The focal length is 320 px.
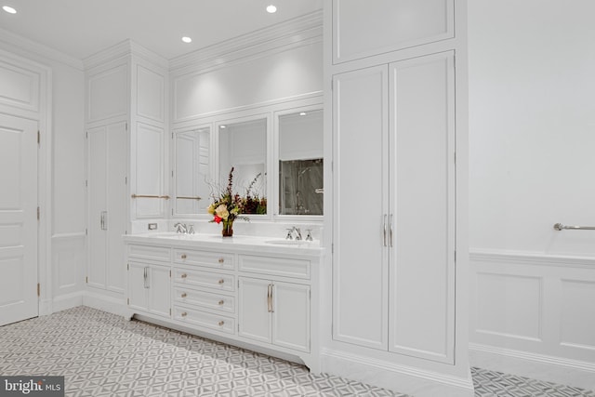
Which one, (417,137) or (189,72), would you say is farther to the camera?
(189,72)

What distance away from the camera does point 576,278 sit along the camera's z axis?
2.10 m

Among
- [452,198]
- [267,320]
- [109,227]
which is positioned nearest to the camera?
[452,198]

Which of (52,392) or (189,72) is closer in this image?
(52,392)

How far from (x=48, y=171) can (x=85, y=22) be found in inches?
64.2

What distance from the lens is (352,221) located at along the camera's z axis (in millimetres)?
2217

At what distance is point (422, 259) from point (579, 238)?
1.13m

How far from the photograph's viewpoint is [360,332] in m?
2.18

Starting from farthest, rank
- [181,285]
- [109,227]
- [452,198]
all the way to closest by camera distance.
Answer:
[109,227] → [181,285] → [452,198]

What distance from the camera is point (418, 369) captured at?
201cm

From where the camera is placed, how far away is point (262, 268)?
8.07 feet

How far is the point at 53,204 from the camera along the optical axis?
11.7 ft

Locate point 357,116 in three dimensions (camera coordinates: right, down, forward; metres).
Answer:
(0.42, -0.57, 2.20)

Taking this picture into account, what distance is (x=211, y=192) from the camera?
11.5 ft

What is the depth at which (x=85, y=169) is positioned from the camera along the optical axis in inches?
152

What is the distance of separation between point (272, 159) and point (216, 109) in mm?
958

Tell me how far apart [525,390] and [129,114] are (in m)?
4.14

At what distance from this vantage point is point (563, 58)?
7.19 feet

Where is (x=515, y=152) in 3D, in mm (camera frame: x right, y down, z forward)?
(1592, -339, 2314)

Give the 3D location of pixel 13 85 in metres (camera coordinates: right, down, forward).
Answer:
(-2.91, -1.16, 3.25)

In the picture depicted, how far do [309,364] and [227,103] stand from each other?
8.61 feet

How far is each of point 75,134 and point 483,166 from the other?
4.33 metres

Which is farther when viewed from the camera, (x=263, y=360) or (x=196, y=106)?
(x=196, y=106)
